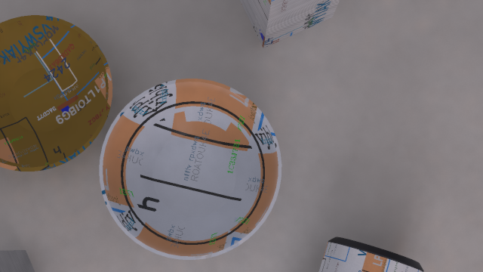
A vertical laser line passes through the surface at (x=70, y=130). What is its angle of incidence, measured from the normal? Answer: 37 deg
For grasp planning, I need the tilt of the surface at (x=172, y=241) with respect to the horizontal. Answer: 58 deg
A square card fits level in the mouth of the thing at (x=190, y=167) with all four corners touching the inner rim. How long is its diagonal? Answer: 11.5 cm
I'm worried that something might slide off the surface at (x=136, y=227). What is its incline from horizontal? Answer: 69 deg
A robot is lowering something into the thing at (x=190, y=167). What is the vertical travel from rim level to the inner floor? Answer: 4.9 cm
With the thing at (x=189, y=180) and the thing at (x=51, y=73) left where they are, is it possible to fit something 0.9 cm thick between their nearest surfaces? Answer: yes
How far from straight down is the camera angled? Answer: 10 deg
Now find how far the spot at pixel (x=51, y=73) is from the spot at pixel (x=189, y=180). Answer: 13.2 cm
